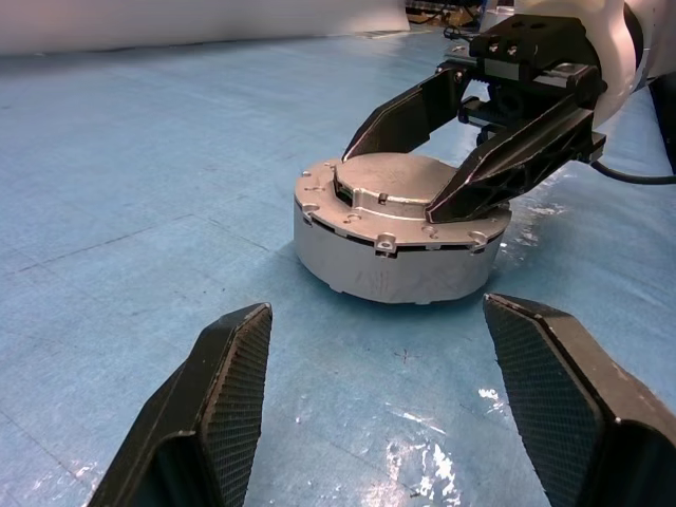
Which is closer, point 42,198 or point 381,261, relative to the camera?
point 381,261

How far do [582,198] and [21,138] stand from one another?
0.392 meters

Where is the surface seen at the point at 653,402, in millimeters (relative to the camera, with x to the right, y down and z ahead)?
(48, 21, 62)

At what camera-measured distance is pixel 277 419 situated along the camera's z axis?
0.126 m

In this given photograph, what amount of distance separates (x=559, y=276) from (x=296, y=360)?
139mm

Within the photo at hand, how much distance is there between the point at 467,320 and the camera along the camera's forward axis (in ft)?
0.559

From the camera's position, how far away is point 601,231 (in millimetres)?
245

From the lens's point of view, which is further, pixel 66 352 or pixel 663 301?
pixel 663 301

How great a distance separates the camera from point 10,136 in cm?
28.3

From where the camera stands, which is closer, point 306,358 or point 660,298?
point 306,358

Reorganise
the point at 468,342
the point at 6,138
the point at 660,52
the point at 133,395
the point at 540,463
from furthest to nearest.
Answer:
the point at 6,138, the point at 660,52, the point at 468,342, the point at 133,395, the point at 540,463

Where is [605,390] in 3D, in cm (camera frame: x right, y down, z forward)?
(4.2, 2.0, 6.4)

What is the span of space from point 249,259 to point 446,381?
0.102 m

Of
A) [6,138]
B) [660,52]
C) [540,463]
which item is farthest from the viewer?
[6,138]

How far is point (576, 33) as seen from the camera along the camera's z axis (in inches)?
6.44

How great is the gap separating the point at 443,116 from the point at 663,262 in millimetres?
144

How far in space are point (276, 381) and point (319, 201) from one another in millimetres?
71

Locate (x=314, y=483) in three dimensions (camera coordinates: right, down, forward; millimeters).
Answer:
(-7, 60, 111)

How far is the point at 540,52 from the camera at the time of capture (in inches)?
6.26

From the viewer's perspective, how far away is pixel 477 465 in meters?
0.119

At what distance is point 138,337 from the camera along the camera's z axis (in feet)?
0.483

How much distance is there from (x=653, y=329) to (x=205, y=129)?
0.321m

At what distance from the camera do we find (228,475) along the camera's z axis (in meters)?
0.071
